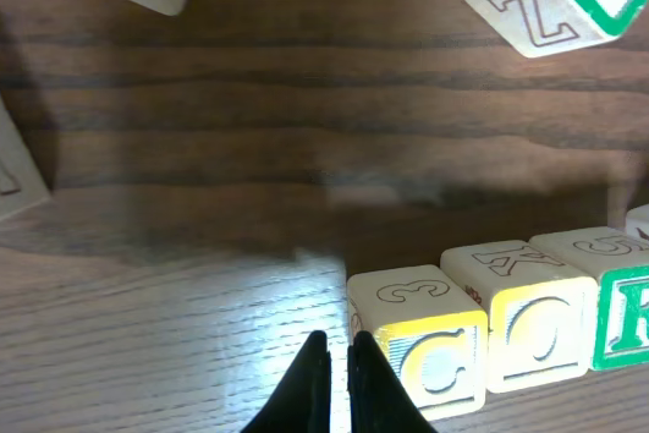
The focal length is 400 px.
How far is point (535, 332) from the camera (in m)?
0.099
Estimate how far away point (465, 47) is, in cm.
11.0
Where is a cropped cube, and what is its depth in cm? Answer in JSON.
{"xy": [535, 292], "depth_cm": 9.7}
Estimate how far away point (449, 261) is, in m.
0.118
